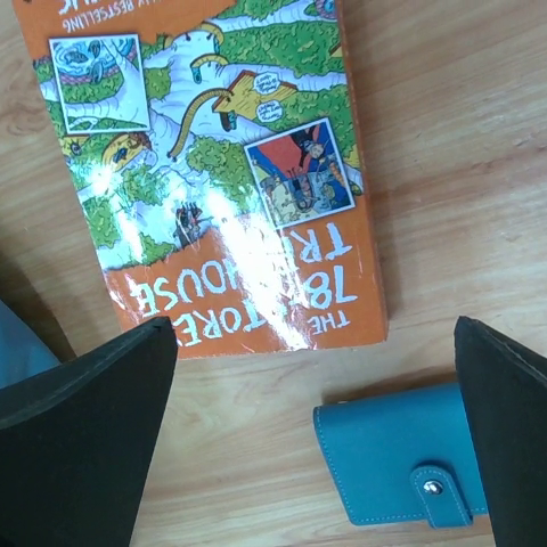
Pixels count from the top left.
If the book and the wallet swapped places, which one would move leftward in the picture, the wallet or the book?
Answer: The wallet.
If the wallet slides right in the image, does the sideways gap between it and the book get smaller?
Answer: No.
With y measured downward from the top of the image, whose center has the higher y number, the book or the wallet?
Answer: The wallet.
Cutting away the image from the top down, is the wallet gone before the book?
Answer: No.
